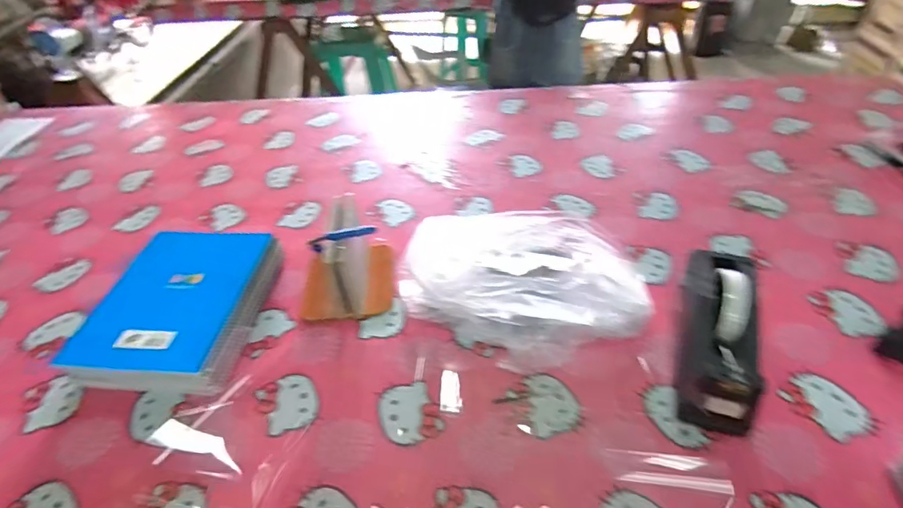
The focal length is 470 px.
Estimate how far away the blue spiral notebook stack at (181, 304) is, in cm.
68.6
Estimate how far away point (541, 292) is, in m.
0.60
